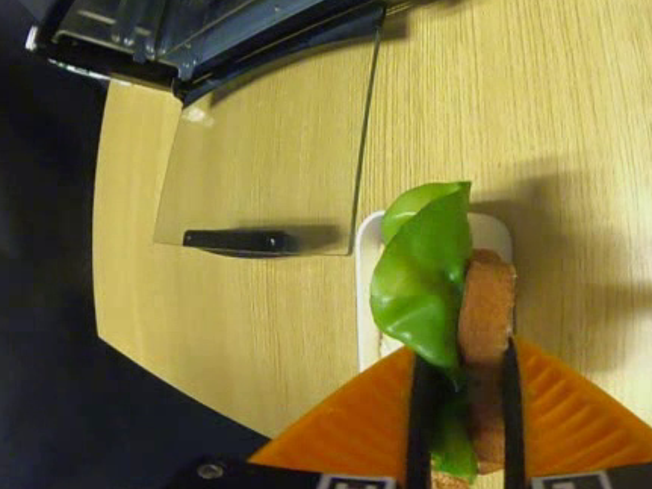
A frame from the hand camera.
the surface at x=86, y=41 camera depth (centimetres): 37.8
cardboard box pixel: Not in this picture
which farther the surface at x=519, y=99 or the green lettuce leaf: surface at x=519, y=99
